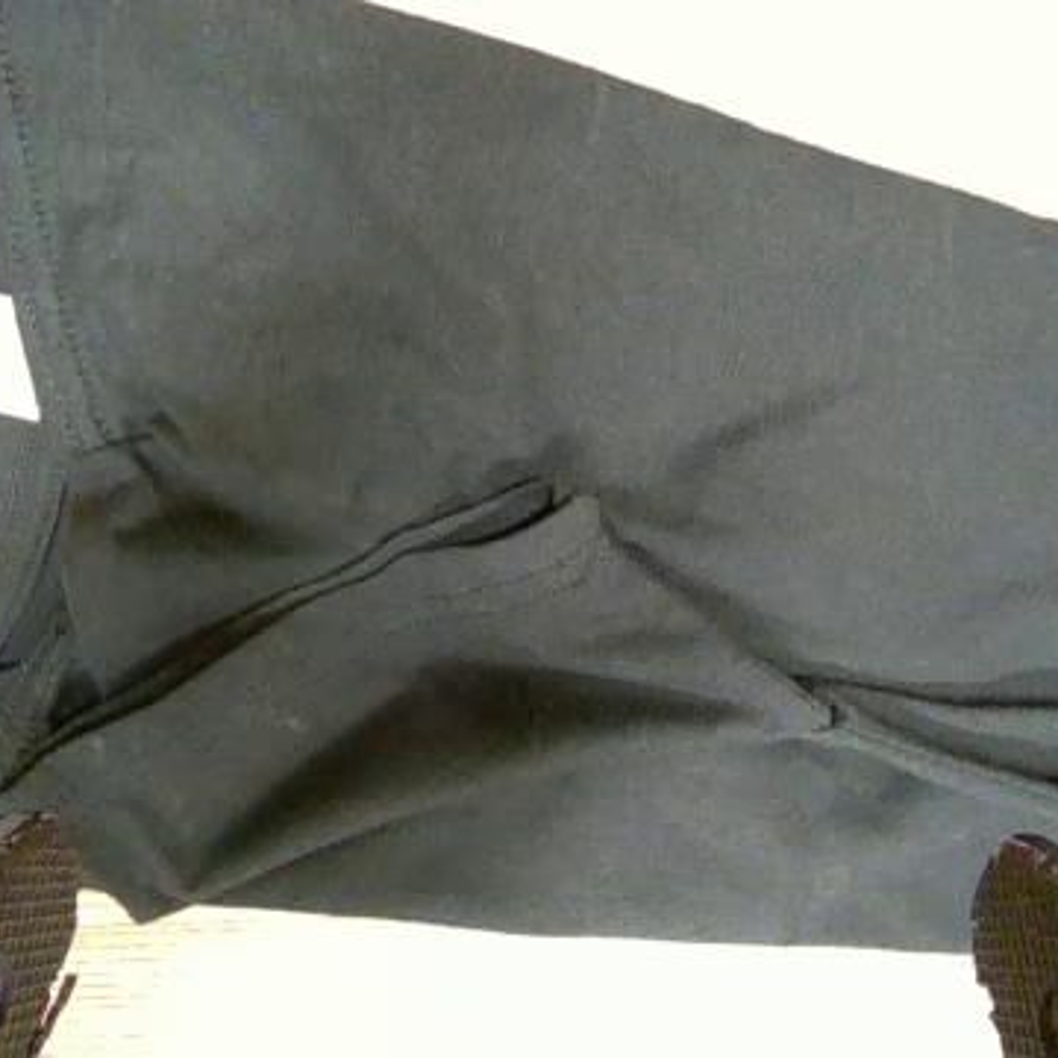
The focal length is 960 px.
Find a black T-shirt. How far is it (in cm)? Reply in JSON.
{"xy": [662, 524], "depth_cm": 24.6}
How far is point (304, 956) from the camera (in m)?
0.265
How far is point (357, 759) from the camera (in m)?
0.252
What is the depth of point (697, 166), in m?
0.231
